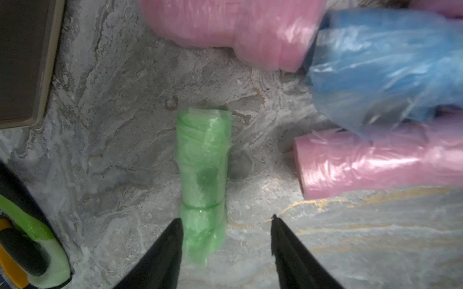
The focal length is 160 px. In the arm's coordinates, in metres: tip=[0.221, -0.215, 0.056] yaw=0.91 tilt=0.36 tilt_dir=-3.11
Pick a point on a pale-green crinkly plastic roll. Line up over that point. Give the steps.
Pale-green crinkly plastic roll: at (203, 179)
Going straight down, the gripper lands at: (241, 185)
Offset right in the image ≈ -0.022 m
Offset up in the image ≈ 0.017 m
Image right, in the arm's axes = (cos(yaw), sin(yaw)) = (cos(0.91), sin(0.91)) = (0.614, 0.790)
Image up, in the arm's axes = (-sin(yaw), cos(yaw)) = (-0.790, 0.614)
Move = offset right · image right + offset up · image up = -0.022 · (0.614, 0.790) + 0.017 · (-0.790, 0.614) = (-0.027, -0.007) m
Target = tip + move = (0.221, -0.215) + (-0.027, -0.007) = (0.194, -0.222) m
Length of the move = √((-0.027)² + (-0.007)²) = 0.028 m
Already lined up (within 0.02 m)? 0.028 ≥ 0.02, so no
